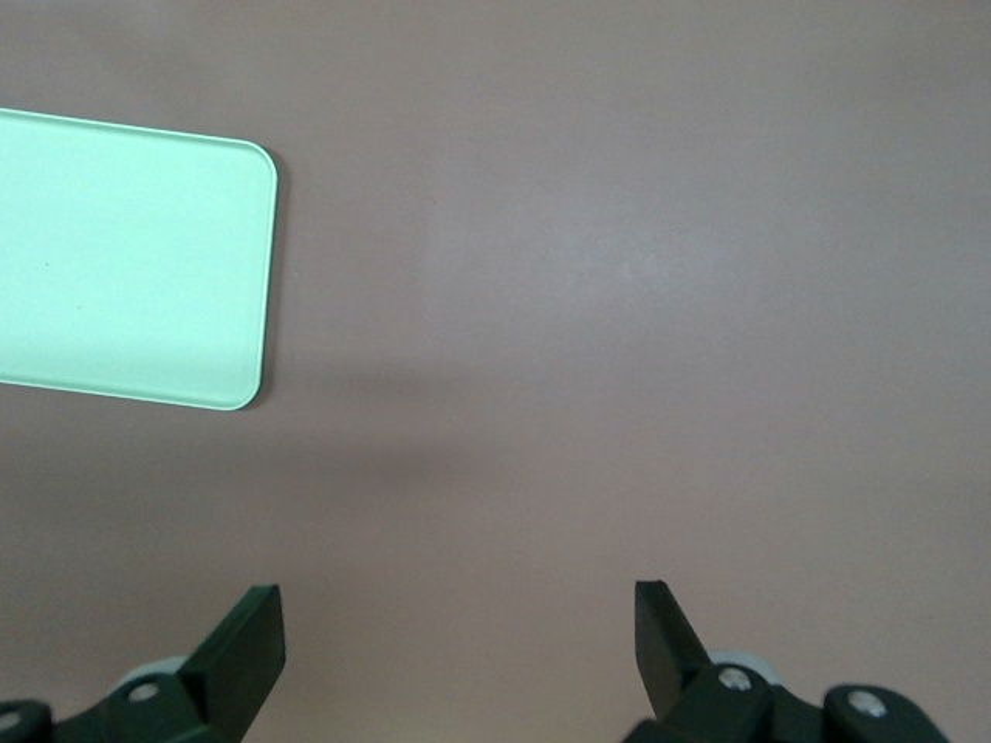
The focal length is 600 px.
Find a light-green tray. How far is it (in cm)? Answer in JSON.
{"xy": [135, 231], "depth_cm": 58.9}
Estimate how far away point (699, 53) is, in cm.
56.9
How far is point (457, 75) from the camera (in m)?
0.573
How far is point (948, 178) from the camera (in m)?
0.580
